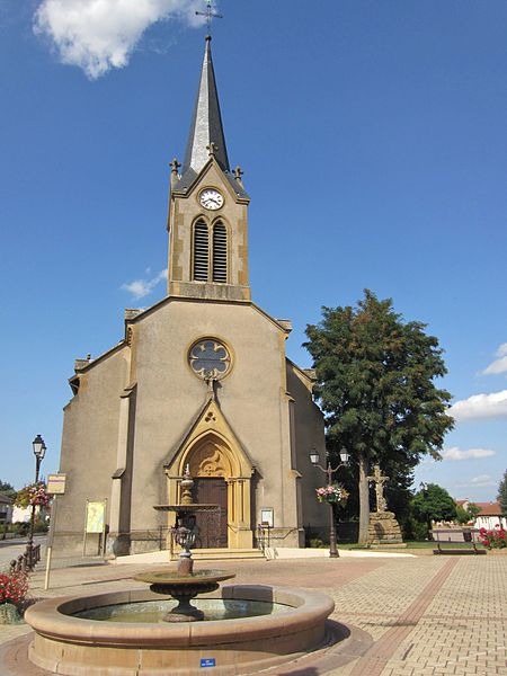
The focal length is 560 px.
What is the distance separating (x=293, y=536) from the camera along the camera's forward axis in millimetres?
25641

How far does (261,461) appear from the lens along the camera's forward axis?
26.5 meters

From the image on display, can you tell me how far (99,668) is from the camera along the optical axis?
21.8 ft

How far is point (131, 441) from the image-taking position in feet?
82.6

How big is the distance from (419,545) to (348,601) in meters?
20.0

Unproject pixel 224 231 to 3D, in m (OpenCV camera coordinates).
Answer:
(-1.63, -6.03, 31.50)

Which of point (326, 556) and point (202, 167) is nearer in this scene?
point (326, 556)

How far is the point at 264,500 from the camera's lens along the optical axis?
2583cm

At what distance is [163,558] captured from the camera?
73.0ft

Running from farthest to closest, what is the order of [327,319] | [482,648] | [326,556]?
1. [327,319]
2. [326,556]
3. [482,648]

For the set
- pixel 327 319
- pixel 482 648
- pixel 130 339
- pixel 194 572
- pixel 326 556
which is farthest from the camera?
pixel 327 319

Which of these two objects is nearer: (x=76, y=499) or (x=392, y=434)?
(x=76, y=499)

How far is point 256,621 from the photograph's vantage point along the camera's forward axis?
6.95 meters

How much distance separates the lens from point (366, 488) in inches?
1303

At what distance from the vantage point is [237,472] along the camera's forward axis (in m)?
25.7

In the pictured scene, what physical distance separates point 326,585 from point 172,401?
44.4ft

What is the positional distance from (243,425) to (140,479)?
546 cm

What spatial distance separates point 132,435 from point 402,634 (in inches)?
723

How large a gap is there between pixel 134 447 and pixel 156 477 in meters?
1.63

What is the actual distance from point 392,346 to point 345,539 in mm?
13483

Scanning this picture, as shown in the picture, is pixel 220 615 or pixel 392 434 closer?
pixel 220 615

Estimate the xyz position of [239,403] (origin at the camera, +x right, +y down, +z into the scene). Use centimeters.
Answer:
(-69, 323, 2725)

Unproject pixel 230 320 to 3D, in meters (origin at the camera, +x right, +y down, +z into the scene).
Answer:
(-1.20, -0.91, 28.98)
